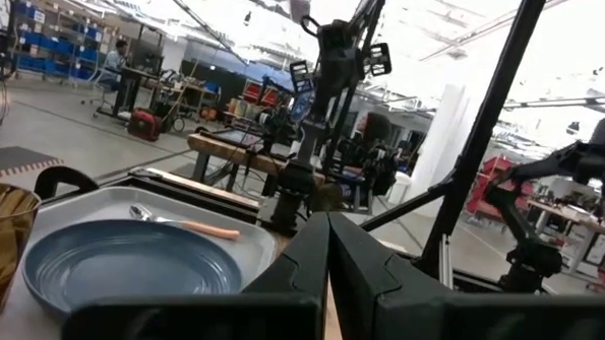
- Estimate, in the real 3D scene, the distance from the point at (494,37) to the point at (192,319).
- 471.5cm
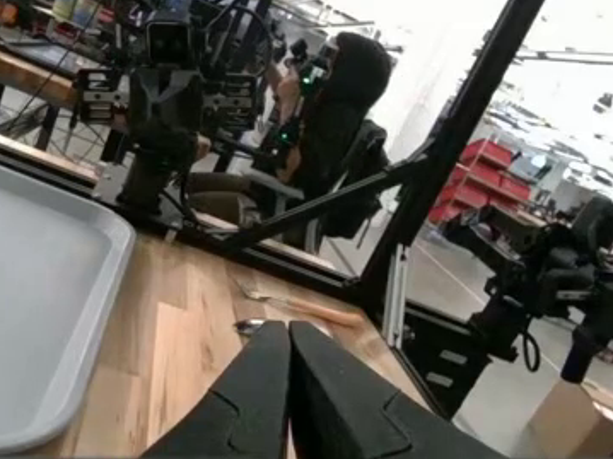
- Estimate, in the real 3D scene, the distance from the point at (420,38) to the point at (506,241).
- 435.3cm
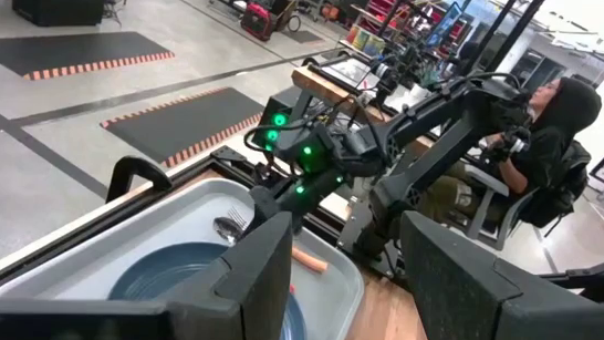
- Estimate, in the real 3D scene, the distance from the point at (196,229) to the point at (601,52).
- 491.6cm
